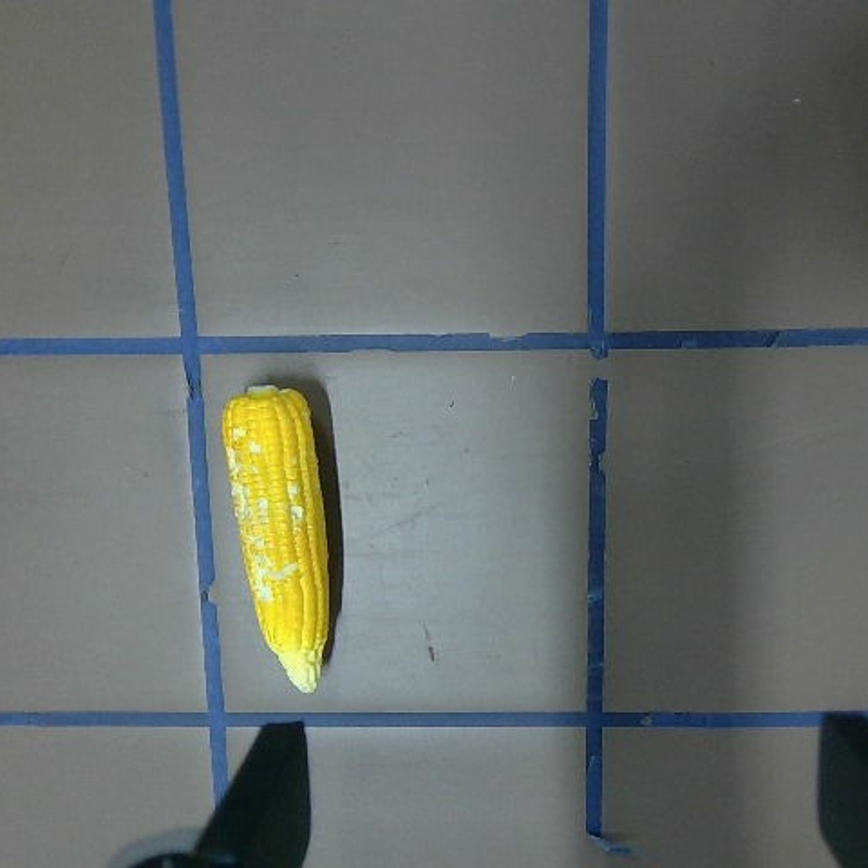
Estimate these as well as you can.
Input: What's the corn's width, in centimeters?
Output: 4.6
Input: How much length does the corn have, in centimeters?
Output: 18.4
Input: Tell me the distance from the viewpoint to the corn. I need it in centimeters.
Output: 45.6
